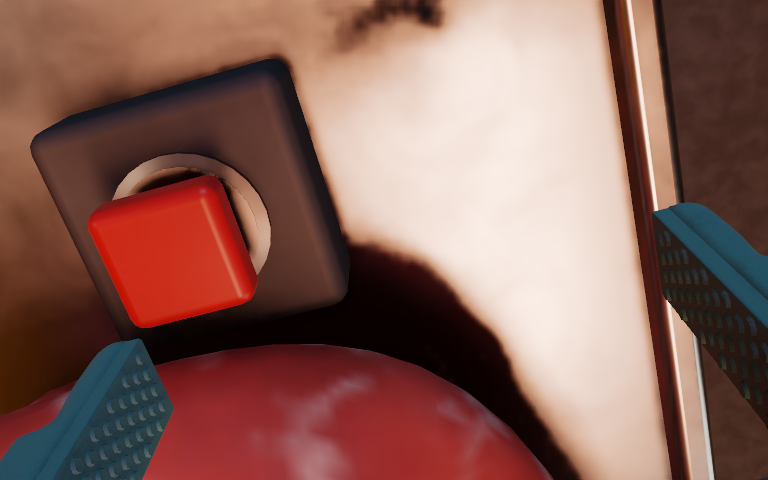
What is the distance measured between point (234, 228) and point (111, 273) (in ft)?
0.16

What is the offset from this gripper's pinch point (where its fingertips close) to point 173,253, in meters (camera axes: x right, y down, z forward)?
(-0.083, -0.011, 0.113)

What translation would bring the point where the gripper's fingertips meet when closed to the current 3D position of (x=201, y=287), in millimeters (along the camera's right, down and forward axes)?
(-73, 2, 118)

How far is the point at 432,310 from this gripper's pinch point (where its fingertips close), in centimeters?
21.8

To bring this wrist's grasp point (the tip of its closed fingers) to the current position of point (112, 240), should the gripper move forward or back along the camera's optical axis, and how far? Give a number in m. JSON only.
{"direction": "forward", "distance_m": 0.110}

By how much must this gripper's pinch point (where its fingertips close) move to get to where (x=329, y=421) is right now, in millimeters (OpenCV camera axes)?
(-24, 52, 112)

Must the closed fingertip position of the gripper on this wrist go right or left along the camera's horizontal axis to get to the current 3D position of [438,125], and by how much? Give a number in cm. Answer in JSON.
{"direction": "right", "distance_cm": 2.3}

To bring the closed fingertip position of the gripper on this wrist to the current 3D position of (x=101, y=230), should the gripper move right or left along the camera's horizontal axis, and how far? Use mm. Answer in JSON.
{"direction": "left", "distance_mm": 108}

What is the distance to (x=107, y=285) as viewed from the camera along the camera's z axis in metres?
0.31

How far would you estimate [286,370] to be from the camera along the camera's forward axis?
0.906ft

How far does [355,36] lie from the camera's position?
0.31 metres

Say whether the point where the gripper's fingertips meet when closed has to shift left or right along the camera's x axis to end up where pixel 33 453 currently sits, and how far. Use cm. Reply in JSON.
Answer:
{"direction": "left", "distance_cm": 6.3}

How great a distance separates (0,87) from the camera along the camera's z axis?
1.052 feet

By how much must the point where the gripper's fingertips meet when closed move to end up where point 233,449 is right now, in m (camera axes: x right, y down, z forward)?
(-0.057, 0.059, 0.101)

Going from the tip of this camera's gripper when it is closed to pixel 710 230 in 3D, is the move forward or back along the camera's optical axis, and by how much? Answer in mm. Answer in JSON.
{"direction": "back", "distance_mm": 25}

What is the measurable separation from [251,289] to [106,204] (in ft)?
0.21

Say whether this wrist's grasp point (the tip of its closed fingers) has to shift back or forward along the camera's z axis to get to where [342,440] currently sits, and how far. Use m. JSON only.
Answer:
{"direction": "forward", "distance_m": 0.109}

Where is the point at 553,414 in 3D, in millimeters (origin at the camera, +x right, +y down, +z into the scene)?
(96, 98, 395)

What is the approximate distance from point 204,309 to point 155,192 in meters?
0.05

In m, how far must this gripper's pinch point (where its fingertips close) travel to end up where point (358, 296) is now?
0.21
